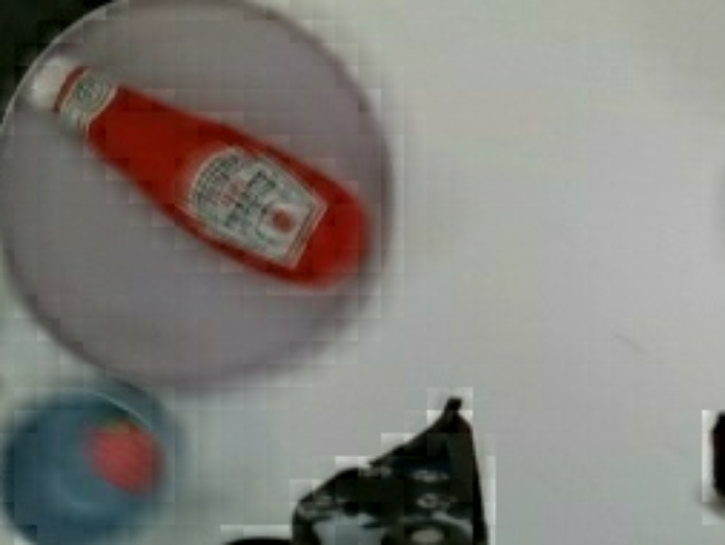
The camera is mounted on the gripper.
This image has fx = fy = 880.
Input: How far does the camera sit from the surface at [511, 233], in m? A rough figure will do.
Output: 0.57m from the camera.
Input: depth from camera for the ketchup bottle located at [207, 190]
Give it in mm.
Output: Its depth is about 525mm.
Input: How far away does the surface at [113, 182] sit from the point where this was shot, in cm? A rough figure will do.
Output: The surface at [113, 182] sits about 57cm away.
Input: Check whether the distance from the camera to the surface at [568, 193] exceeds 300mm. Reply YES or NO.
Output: YES.
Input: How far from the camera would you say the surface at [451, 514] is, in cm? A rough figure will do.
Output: Depth: 12cm.
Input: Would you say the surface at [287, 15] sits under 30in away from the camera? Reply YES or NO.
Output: YES.
